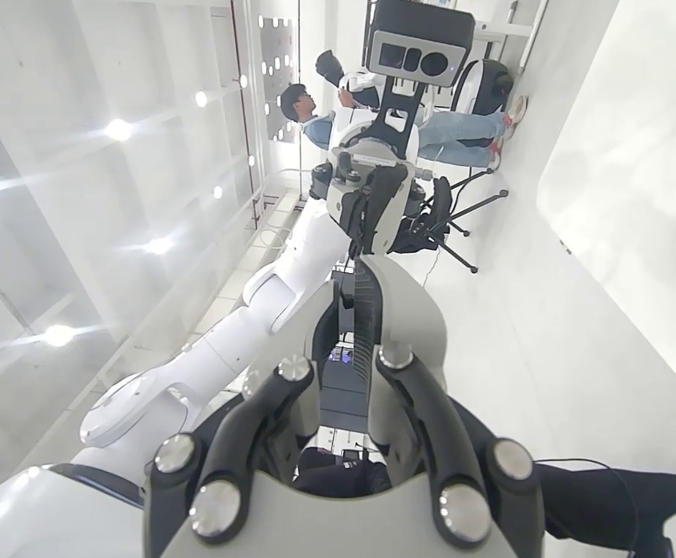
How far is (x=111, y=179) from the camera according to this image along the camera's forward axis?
377.2cm

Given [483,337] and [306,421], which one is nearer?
[306,421]

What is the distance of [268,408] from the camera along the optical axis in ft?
0.257

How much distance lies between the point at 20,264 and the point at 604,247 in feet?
14.365

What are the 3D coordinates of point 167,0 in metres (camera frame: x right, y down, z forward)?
(-2.101, -3.433, 4.047)

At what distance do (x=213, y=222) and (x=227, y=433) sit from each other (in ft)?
19.005

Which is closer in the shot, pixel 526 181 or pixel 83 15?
pixel 526 181

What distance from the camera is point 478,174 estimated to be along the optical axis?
8.954 ft

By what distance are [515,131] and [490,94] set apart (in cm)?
36.2

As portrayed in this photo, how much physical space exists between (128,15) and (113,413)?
16.196 feet

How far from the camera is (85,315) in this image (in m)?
3.807

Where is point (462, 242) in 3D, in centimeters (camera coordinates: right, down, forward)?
(118.7, -34.6, 307.3)

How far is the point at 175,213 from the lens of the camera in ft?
15.288

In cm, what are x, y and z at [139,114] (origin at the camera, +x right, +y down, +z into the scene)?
(-239.6, -198.7, 396.9)

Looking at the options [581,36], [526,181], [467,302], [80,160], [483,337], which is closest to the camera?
[581,36]

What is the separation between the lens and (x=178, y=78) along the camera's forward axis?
4.393 metres

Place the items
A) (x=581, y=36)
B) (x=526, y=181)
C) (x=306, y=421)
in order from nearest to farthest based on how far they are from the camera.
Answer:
1. (x=306, y=421)
2. (x=581, y=36)
3. (x=526, y=181)

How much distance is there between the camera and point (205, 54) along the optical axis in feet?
15.395

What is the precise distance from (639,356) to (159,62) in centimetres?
532.5

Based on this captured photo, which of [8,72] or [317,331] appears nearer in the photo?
[317,331]

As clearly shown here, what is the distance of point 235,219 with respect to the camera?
232.27 inches

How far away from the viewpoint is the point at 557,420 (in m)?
1.387

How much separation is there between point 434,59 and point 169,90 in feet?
17.101
